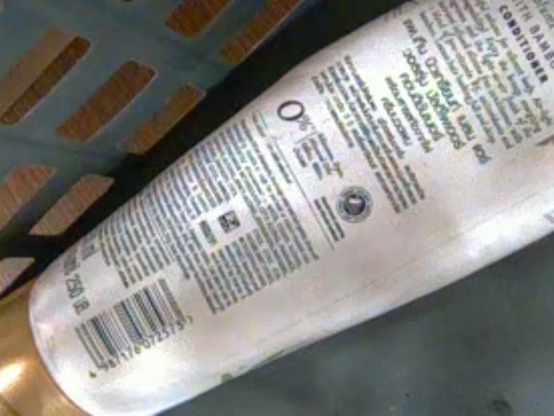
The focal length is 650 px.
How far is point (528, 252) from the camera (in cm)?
17.7
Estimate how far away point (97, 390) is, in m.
0.160
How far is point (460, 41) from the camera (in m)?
0.130
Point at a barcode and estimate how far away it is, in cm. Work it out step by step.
Location: (145, 318)
Opposite edges: (118, 302), (143, 347)
Size in pixels = √((143 - 118)² + (347 - 302)²) = 51 px
Real size ≈ 1.2 cm
Distance from the camera = focal length × real size / size in pixels = 650 × 1.2 / 51 = 15.3 cm
